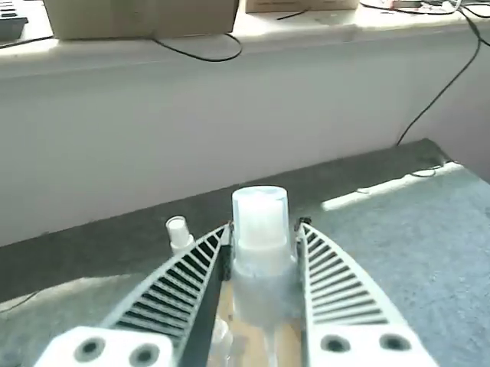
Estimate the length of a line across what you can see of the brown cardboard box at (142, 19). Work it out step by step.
Actual size ≈ 17.3 cm
Edges: (50, 19), (233, 19)
Size in the image = 233 - 50 = 183 px
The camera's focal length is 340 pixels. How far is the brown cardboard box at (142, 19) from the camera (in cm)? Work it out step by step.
Distance from the camera = focal length × actual size / size in the image = 340 × 17.3 / 183 = 32.1 cm
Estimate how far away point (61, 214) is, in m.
0.486
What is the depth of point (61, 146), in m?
0.429
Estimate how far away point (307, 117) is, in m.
0.571
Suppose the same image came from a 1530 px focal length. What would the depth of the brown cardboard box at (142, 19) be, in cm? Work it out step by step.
Distance from the camera = focal length × actual size / size in the image = 1530 × 17.3 / 183 = 144.6 cm
